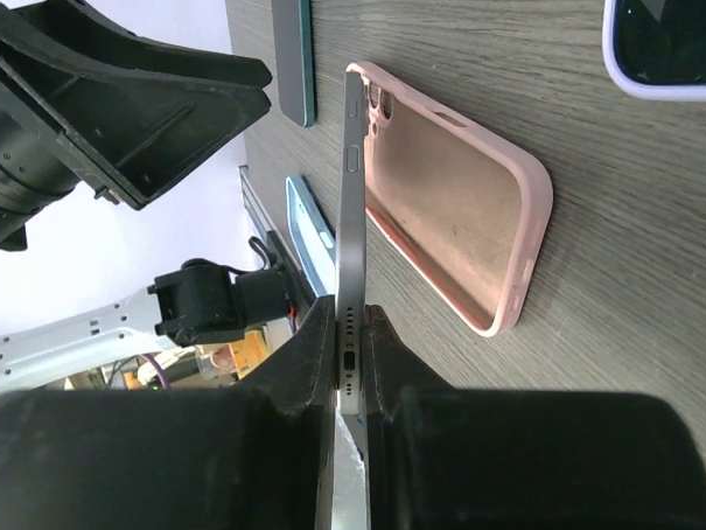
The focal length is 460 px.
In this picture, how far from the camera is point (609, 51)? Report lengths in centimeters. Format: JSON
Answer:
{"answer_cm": 10.3}
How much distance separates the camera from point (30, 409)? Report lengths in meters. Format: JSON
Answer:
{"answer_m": 0.033}
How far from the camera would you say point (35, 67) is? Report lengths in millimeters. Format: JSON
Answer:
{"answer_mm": 199}
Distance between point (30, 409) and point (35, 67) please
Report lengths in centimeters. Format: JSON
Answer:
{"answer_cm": 22.5}
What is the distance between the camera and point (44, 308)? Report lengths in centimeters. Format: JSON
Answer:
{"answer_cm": 77.1}
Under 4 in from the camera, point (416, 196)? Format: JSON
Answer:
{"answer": false}
